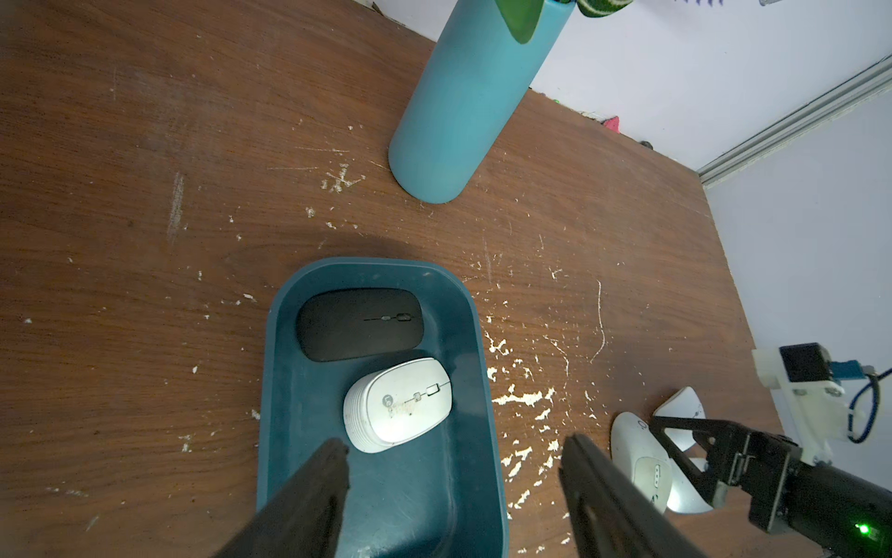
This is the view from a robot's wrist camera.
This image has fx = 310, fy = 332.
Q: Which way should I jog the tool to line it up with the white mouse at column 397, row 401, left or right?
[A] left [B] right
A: A
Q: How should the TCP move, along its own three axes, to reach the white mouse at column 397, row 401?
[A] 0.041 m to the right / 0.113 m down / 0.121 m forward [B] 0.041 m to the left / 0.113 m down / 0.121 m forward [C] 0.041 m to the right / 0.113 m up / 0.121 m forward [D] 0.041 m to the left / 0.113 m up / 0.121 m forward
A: B
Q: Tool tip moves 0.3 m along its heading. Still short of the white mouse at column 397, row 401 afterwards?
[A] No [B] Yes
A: A
